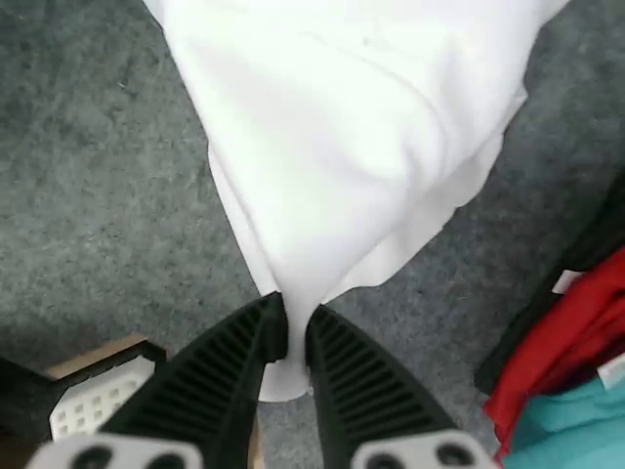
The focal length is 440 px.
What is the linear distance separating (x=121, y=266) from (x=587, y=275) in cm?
23.0

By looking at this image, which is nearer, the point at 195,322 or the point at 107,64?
the point at 107,64

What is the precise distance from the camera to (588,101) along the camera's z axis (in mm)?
209

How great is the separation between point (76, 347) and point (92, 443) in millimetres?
196

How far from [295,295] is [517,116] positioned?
0.483ft

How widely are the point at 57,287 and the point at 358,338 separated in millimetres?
187

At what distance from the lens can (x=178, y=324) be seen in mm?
237

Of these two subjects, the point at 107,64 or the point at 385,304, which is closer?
the point at 107,64

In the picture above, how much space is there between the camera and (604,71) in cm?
20.4

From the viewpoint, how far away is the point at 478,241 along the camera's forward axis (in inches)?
9.09

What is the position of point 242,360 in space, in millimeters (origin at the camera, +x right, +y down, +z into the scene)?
(-18, 29, 102)

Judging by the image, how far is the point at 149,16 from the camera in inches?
7.32

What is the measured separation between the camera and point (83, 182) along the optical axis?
0.685 feet

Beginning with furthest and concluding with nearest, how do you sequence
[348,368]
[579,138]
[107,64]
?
[579,138], [107,64], [348,368]

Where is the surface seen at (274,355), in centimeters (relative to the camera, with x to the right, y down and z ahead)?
(-1.3, 3.3, 12.0)

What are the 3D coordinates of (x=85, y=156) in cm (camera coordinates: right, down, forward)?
(-10.9, -3.6, 20.5)

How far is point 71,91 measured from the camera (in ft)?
0.638

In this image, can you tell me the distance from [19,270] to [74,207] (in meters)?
0.047

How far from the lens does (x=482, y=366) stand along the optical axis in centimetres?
25.8

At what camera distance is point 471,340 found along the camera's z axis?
0.827ft

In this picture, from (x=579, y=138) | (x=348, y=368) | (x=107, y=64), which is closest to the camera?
(x=348, y=368)

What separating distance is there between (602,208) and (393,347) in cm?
13.1
